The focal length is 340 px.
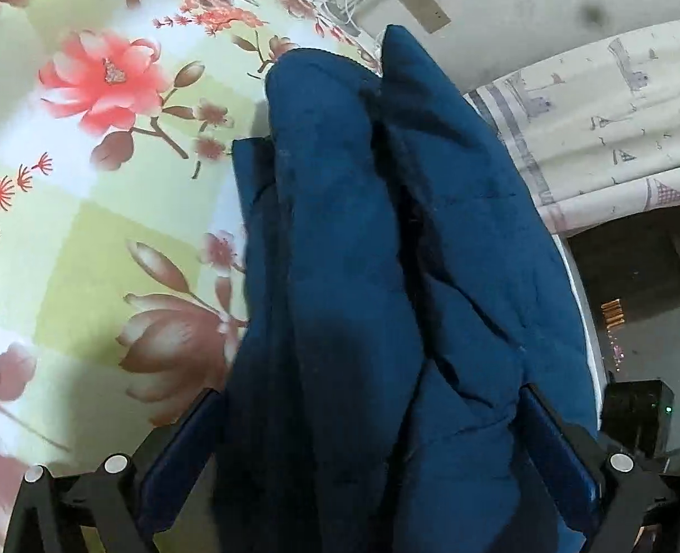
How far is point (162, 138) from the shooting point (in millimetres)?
137

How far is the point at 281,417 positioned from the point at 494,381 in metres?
0.072

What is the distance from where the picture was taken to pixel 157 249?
0.121 meters

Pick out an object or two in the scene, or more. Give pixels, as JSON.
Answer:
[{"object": "blue padded jacket", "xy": [382, 273]}, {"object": "curtain", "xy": [660, 110]}, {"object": "floral bedspread", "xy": [62, 194]}]

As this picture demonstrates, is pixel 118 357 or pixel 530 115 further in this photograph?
pixel 530 115

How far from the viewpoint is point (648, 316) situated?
0.954 metres

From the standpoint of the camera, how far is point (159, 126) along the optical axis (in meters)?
0.137

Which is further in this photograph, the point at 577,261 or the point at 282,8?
the point at 577,261

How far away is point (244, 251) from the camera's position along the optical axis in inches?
5.98

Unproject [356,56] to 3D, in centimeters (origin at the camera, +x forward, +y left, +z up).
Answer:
(34.5, -1.4, 25.9)

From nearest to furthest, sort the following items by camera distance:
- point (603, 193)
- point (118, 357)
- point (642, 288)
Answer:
point (118, 357) → point (603, 193) → point (642, 288)

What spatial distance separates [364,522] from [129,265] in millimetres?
117

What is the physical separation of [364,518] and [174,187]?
0.145m

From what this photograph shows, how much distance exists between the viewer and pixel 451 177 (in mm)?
110

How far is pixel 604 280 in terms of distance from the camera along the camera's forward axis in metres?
1.014

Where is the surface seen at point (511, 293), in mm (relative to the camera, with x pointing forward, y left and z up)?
(101, -55, -5)

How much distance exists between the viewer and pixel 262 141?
174 millimetres

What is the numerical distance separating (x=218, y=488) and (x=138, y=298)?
7.4 cm
